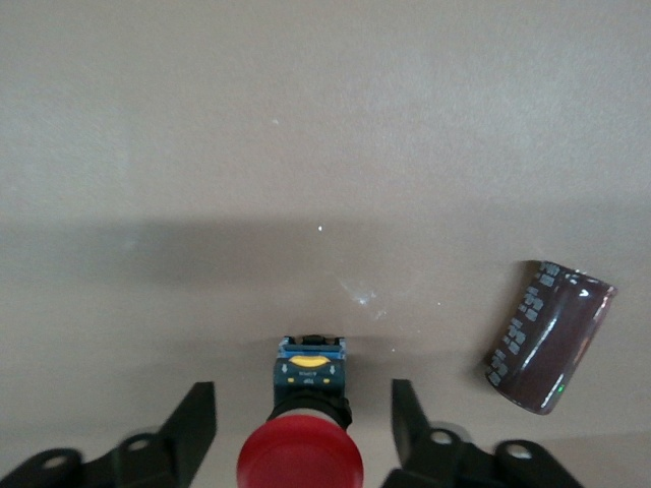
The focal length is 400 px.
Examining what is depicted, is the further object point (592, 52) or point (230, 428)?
point (230, 428)

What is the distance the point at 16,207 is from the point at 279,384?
5.66 inches

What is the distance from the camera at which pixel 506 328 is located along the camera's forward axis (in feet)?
0.607

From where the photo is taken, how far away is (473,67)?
0.166m

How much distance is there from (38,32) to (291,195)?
0.126 metres

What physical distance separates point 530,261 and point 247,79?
150 mm

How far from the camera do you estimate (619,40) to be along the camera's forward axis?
0.164 m

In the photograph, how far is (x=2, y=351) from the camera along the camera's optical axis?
0.617ft

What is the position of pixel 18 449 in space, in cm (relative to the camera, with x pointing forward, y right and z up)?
(19.6, -15.5, -10.1)

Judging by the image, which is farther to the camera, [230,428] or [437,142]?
[230,428]

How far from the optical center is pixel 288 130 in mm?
171

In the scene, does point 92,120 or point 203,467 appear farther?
point 203,467

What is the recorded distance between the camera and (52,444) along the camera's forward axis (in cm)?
19.6

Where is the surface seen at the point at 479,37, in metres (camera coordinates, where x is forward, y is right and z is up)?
(0.164, 0.063, 0.089)

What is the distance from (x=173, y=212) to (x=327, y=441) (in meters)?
0.119

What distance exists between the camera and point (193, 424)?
0.132 meters

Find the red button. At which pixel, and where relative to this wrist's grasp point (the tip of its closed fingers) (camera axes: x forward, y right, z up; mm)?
(299,462), offset (-55, 2, 3)

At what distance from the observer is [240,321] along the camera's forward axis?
0.185m
